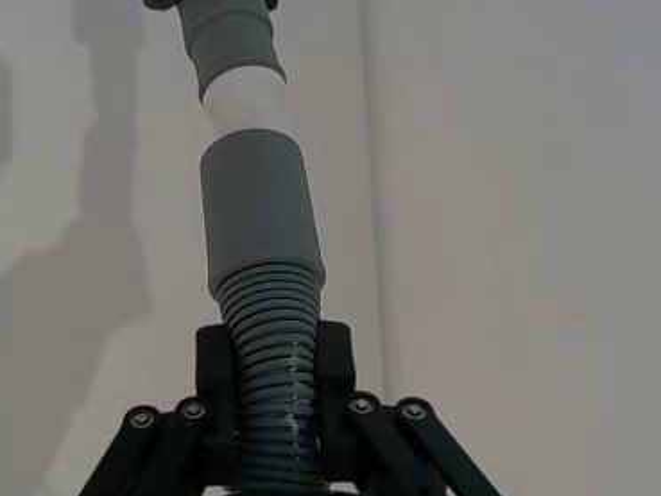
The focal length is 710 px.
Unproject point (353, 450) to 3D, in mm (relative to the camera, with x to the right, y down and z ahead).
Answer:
(5, 43, 150)

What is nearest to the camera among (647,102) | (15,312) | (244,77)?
(244,77)

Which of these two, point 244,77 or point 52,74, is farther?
point 52,74

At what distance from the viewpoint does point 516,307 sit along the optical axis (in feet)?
1.613

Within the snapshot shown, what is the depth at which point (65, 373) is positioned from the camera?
30.9cm

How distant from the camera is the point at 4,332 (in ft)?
0.958

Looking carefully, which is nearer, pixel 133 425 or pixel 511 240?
pixel 133 425

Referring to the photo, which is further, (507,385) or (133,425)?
(507,385)

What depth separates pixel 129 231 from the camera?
342 mm

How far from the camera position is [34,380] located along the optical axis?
299mm

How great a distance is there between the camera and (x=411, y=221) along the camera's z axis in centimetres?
54.5

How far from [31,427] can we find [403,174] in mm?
340

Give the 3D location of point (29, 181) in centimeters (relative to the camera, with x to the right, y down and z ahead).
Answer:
(-13.9, -3.1, 31.1)

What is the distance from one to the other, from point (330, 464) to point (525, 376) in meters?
0.354

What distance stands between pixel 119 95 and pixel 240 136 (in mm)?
190

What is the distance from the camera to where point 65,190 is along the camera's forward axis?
0.322 m

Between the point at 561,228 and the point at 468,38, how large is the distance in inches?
6.43

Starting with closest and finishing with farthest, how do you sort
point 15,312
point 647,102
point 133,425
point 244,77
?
point 133,425
point 244,77
point 15,312
point 647,102

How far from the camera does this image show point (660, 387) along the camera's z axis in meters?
0.422

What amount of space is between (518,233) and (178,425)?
0.389m

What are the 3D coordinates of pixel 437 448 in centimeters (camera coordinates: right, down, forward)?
(2.1, 4.1, 14.6)

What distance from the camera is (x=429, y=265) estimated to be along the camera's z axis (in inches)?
21.17

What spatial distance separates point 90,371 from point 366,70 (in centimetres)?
30.8
